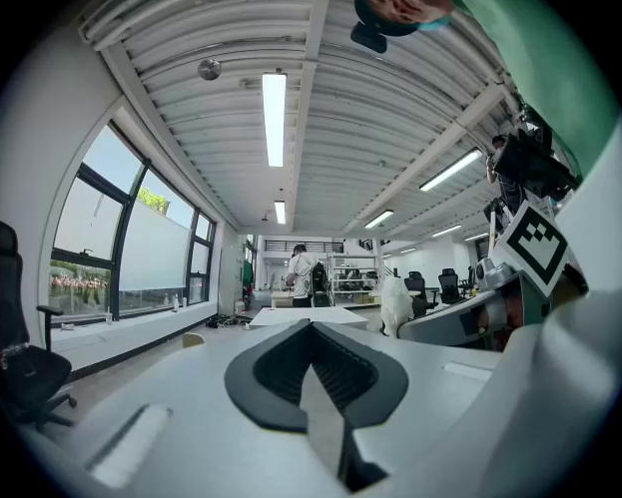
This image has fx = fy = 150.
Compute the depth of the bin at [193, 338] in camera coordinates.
The depth of the bin at [193, 338] is 0.81m.
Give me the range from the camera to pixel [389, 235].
The distance between the camera and pixel [389, 235] comes out to 5.11m.
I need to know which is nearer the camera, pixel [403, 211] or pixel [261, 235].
When pixel [403, 211] and pixel [261, 235] are compared by distance to the camera, the closer is pixel [403, 211].
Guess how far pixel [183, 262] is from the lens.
The range from the camera to pixel [183, 262] is 2.52m.
